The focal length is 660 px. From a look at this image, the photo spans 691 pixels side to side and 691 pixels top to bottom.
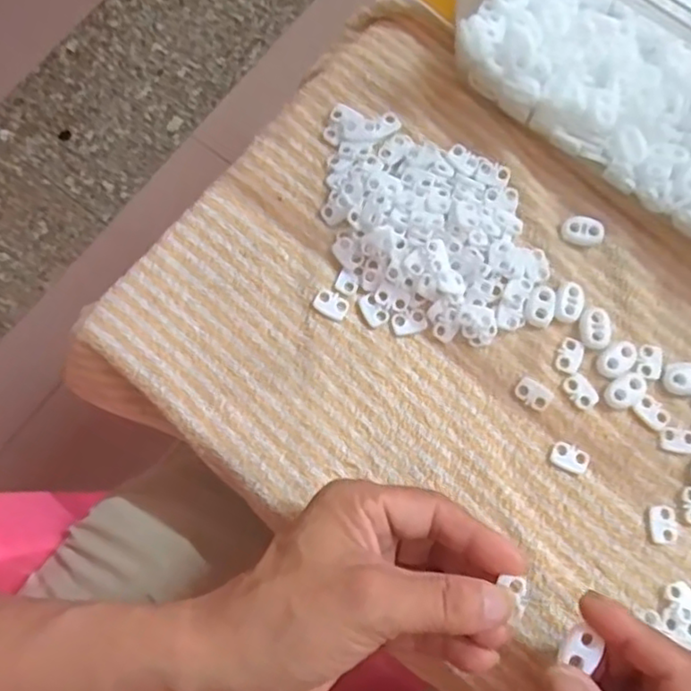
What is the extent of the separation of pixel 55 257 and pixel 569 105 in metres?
0.75

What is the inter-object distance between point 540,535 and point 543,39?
0.25m

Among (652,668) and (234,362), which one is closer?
(652,668)

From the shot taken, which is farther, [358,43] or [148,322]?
[358,43]

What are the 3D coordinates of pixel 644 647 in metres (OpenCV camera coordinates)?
(0.117, 0.118, 0.258)

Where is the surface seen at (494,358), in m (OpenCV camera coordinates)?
(0.078, 0.007, 0.347)

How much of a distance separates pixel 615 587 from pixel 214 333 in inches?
9.37

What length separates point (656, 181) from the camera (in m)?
0.34

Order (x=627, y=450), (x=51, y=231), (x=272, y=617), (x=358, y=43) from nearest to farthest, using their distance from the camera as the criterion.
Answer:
(x=272, y=617)
(x=627, y=450)
(x=358, y=43)
(x=51, y=231)

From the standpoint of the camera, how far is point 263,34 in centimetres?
96.3

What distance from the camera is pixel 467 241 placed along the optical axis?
1.159ft

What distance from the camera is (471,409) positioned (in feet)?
1.12

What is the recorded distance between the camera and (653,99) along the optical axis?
13.89 inches

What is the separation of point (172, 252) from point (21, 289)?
2.041ft

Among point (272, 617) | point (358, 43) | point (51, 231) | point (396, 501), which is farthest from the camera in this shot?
point (51, 231)

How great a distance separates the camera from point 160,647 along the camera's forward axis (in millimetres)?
244

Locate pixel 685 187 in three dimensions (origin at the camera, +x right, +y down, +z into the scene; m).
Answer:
(0.174, -0.081, 0.338)

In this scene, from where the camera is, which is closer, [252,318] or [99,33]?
[252,318]

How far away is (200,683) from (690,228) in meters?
0.31

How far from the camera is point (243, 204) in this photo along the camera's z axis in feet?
1.20

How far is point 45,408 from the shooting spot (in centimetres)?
85.0

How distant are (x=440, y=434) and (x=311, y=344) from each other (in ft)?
0.27

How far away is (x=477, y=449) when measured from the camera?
336mm
